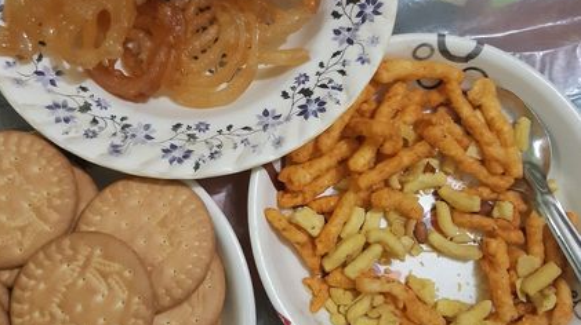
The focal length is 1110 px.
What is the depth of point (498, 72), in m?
0.53
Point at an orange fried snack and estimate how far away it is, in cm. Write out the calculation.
Location: (498, 277)
Endpoints: (490, 237), (507, 321)
Size in the image = sqrt((507 - 490)^2 + (321 - 237)^2) = 86 px
True size: about 3.9 cm
Distance from the camera = focal length * true size / size in the image = 1110 * 3.9 / 86 = 50.3 cm
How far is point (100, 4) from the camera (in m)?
0.49
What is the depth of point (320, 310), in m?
0.51
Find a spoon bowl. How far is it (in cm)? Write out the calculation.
Location: (537, 130)
Endpoints: (504, 88), (548, 172)
Size in the image = sqrt((548 - 504)^2 + (172 - 88)^2) = 95 px
True size: about 4.5 cm
Distance from the camera = focal length * true size / size in the image = 1110 * 4.5 / 95 = 52.6 cm
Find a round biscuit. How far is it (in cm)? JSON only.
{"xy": [82, 307], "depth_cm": 47.3}
